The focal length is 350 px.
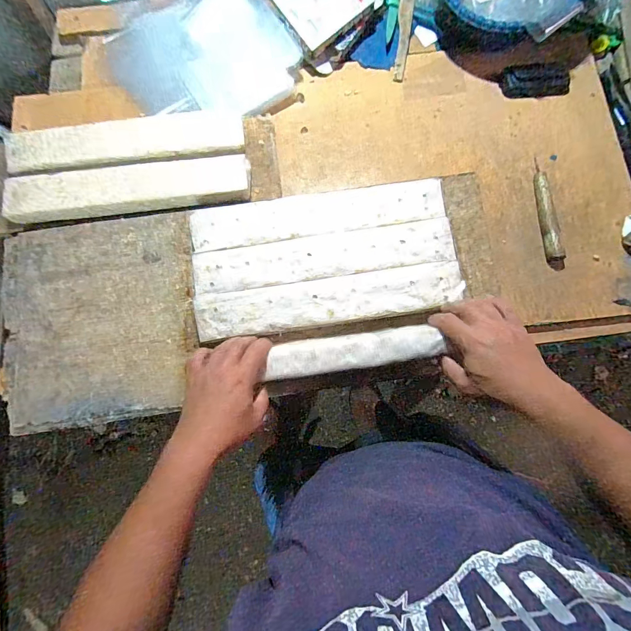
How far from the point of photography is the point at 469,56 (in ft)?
2.027

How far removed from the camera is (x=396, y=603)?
0.228m

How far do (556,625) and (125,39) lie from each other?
0.945 meters

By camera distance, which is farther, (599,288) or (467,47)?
(467,47)

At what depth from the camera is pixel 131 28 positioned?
0.651 meters

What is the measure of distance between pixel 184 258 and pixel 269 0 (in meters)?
0.463

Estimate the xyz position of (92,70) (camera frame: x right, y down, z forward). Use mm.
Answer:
(-410, -450, 643)

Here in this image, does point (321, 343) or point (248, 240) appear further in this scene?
point (248, 240)

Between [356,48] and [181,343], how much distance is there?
59.3 cm

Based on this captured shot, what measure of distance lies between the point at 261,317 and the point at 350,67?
488 mm

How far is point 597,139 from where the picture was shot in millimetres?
574

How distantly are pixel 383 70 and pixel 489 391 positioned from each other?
0.575 metres

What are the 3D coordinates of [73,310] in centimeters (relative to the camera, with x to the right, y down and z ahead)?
(-36.7, -0.8, 53.0)

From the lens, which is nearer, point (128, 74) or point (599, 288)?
point (599, 288)

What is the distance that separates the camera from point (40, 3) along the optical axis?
0.648 metres

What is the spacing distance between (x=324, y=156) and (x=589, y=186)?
433 millimetres

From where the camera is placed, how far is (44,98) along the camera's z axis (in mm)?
626

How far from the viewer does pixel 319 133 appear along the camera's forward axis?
608 millimetres

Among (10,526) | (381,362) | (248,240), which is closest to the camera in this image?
(381,362)

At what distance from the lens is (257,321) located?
47.7 centimetres

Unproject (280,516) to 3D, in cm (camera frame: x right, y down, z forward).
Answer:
(-3.7, 21.1, 36.7)

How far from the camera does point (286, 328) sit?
475 millimetres

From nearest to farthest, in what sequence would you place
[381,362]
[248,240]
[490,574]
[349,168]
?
[490,574], [381,362], [248,240], [349,168]
